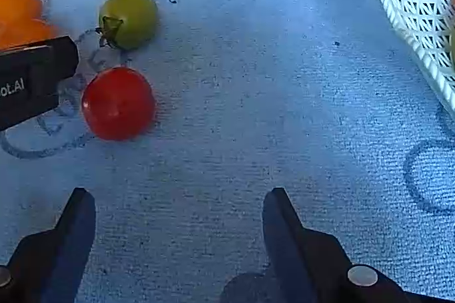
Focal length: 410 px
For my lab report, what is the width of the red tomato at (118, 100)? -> The width of the red tomato at (118, 100) is 0.028 m.
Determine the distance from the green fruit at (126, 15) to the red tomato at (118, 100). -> In the real scene, the green fruit at (126, 15) and the red tomato at (118, 100) are separated by 0.050 m, point to point.
